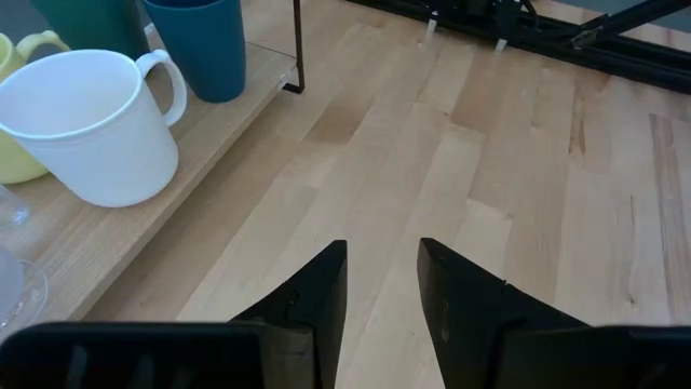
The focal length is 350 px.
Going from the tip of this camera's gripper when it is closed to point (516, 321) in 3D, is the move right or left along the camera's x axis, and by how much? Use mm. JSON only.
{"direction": "right", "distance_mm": 18}

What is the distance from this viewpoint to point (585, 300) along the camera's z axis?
1.015 ft

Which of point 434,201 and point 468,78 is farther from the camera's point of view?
point 468,78

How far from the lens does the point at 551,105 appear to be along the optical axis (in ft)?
1.534

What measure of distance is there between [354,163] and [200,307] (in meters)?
0.207

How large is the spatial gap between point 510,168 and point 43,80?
42.5 cm

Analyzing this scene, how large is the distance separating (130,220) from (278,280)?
128 millimetres

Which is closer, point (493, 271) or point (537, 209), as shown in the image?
point (493, 271)

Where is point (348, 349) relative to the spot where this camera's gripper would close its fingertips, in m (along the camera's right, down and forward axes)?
(-0.010, 0.099, 0.164)

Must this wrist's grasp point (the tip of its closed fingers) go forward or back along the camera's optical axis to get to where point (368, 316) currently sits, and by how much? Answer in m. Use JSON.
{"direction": "forward", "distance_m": 0.180}

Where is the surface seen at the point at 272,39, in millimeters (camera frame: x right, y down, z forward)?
(-112, -236, 515)

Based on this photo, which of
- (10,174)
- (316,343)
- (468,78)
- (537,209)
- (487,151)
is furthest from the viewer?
(468,78)

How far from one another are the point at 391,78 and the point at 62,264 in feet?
1.347

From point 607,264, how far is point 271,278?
31.6 centimetres

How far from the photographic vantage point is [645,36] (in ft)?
1.940

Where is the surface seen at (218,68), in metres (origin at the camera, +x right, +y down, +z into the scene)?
(-0.118, -0.118, 0.316)

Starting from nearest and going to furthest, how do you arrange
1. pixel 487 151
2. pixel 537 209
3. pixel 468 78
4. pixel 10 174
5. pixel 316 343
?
pixel 316 343, pixel 10 174, pixel 537 209, pixel 487 151, pixel 468 78

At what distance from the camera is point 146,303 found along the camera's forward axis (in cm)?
28.5

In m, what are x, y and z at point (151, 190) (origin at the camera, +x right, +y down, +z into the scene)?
(-0.158, -0.007, 0.279)

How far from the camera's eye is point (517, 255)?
331mm

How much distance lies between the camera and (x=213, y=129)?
340 millimetres

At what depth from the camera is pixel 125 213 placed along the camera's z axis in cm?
28.2

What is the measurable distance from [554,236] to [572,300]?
66 mm

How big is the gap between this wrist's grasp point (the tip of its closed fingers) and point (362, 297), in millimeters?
200

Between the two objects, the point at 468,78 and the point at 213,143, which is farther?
the point at 468,78

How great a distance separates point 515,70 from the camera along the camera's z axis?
1.665ft

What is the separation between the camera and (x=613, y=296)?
31.3 centimetres
